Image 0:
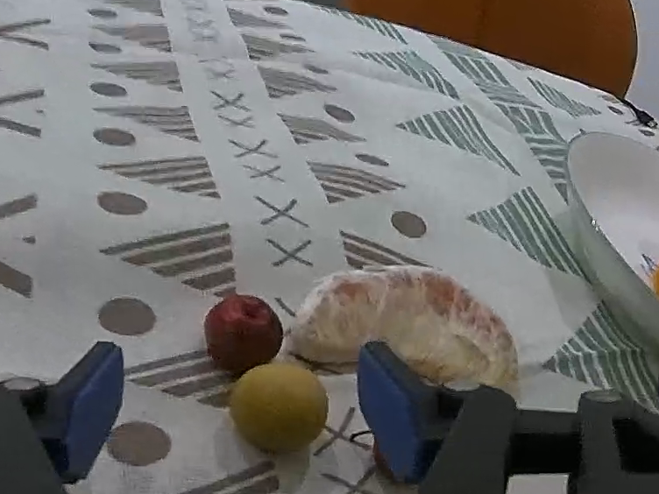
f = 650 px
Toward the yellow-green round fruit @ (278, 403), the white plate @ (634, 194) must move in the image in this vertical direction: down.
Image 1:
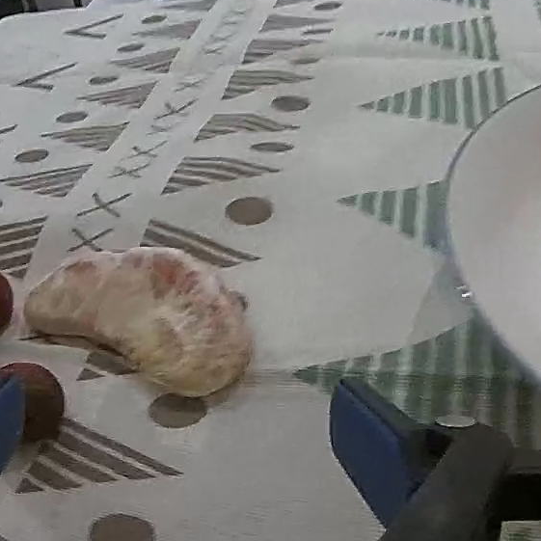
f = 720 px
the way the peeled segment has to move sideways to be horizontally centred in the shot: right.
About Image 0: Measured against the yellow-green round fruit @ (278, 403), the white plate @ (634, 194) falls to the right in the image.
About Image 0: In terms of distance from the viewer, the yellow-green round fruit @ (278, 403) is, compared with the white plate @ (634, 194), closer.
